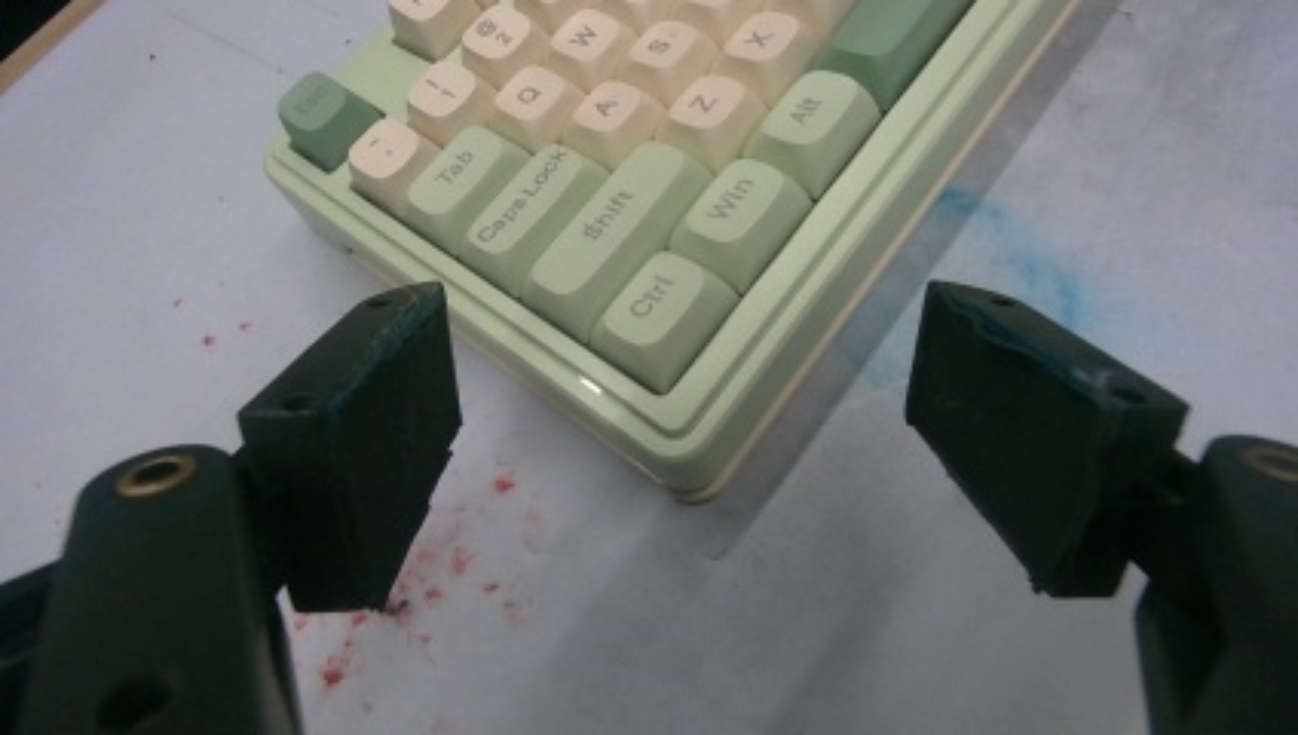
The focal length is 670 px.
From the look of it, the keyboard is 12.6 cm from the camera.
The true width of the Ctrl key seen at (675, 304) is 1.7 cm.
Measured point to point, the keyboard seen at (656, 169) and the Ctrl key seen at (675, 304) are 3.0 cm apart.
